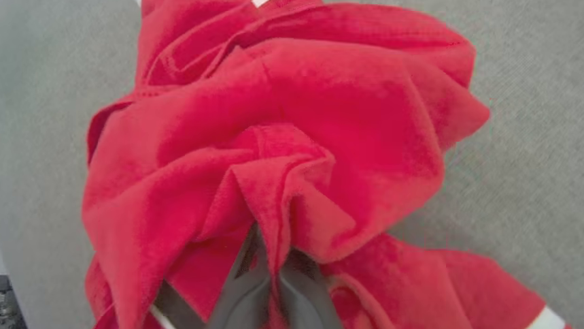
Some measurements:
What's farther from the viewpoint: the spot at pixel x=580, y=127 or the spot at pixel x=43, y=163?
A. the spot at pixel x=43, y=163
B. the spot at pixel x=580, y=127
A
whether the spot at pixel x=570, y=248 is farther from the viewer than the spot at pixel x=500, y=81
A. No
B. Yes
A
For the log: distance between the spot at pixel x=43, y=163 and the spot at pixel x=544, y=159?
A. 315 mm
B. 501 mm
A
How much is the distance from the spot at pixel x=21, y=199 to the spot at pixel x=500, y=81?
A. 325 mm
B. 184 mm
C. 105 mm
A
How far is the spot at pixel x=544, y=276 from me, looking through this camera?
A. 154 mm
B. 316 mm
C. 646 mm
A
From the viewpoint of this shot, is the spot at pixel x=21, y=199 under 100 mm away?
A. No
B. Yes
A
